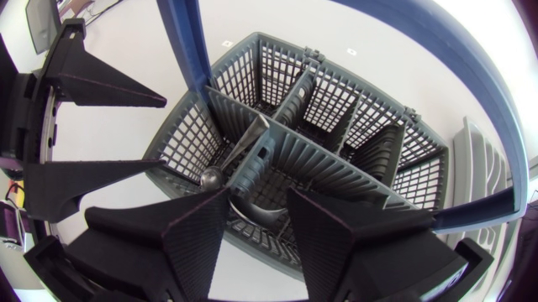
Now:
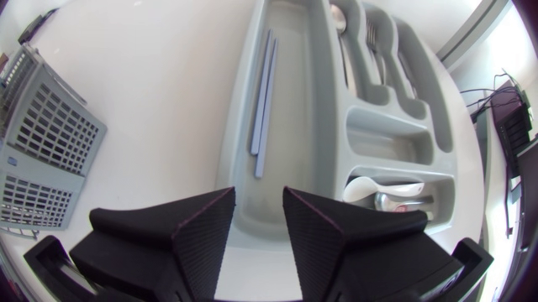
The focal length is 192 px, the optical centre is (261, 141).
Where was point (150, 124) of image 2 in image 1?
hidden
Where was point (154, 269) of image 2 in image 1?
on the gripper
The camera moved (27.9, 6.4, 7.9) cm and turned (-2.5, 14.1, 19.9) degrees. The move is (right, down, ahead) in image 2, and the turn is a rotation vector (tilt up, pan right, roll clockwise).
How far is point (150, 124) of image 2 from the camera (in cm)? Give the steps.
Same point in image 1: hidden, so can't triangulate
Estimated depth ≈ 16.7 cm
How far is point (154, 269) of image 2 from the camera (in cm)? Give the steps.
Same point in image 1: it moves with the camera, so can't triangulate
Estimated depth ≈ 3.0 cm
